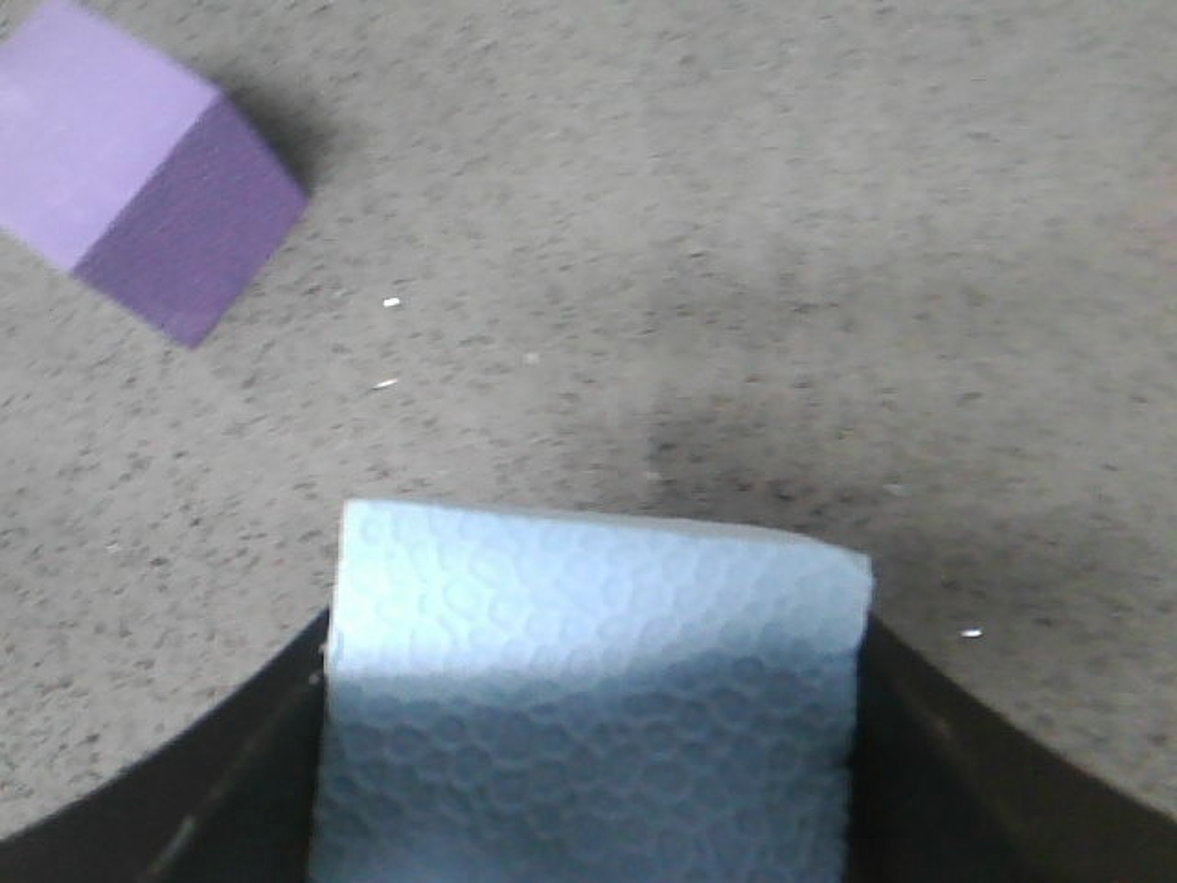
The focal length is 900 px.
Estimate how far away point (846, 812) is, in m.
0.099
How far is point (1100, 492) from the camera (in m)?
0.248
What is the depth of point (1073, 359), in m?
0.258
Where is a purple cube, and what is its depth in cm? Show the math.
Pixel: (137, 179)
Edges: (64, 269), (187, 70)
Span in the image = sqrt((187 - 64)**2 + (269 - 70)**2) = 234 px
True span ~ 5.8 cm
Depth = focal length * true span / span in the image = 900 * 5.8 / 234 = 22.3 cm
